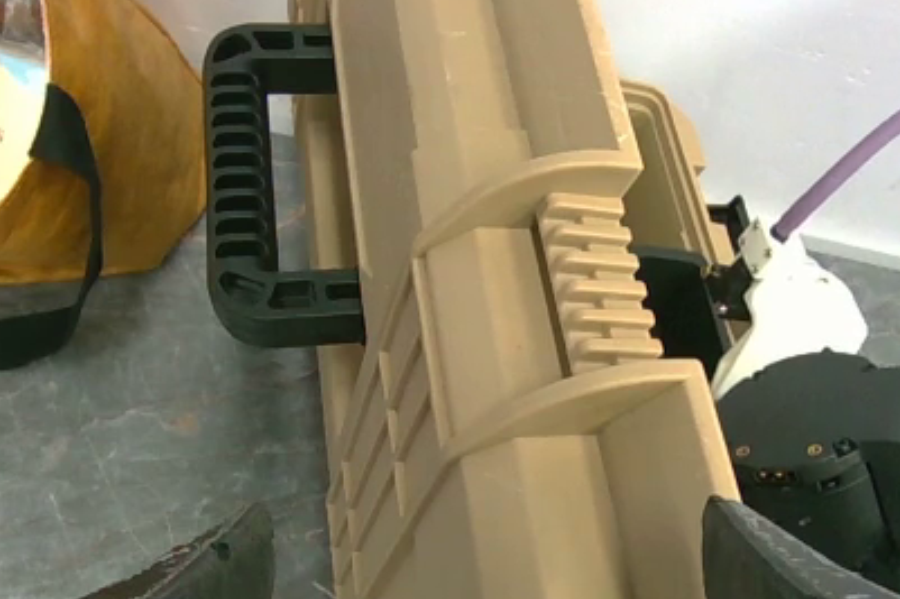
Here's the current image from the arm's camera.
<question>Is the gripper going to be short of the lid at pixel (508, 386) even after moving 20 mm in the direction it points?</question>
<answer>Yes</answer>
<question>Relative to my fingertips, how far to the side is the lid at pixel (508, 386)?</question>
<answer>4 mm to the right</answer>
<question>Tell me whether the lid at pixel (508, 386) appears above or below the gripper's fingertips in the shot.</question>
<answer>Above</answer>
